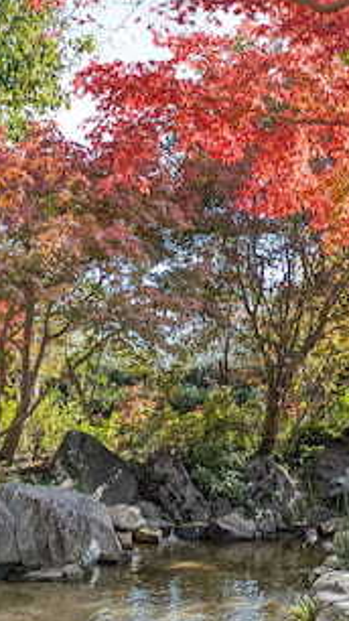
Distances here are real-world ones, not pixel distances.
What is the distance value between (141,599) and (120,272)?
15.0ft

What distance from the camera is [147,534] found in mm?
11860

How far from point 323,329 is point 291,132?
900cm

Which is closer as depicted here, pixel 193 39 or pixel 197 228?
pixel 193 39

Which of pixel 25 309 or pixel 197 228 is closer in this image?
pixel 25 309

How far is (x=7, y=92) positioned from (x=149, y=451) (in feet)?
19.8

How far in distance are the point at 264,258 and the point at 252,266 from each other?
0.23 meters

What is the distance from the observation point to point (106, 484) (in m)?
12.8

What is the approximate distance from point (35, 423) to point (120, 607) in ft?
21.2

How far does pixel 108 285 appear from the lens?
1235 cm

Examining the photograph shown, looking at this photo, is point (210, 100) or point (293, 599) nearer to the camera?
point (210, 100)

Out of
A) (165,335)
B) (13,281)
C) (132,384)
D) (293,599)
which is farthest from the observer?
(132,384)

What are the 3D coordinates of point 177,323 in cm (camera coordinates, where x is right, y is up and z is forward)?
(4, -17, 1261)

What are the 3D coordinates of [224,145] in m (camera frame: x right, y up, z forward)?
(0.30, 1.00, 6.01)

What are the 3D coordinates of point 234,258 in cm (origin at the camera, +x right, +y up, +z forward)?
(89, 76, 1457)

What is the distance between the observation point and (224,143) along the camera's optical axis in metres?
6.00

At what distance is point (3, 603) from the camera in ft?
28.6

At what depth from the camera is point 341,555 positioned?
7498 mm

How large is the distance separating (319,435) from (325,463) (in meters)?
0.76

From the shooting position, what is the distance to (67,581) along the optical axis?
31.9 ft

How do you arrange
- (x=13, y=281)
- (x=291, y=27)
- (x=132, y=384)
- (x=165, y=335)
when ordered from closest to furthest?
(x=291, y=27), (x=13, y=281), (x=165, y=335), (x=132, y=384)

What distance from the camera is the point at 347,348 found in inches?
583

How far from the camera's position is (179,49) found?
20.2ft
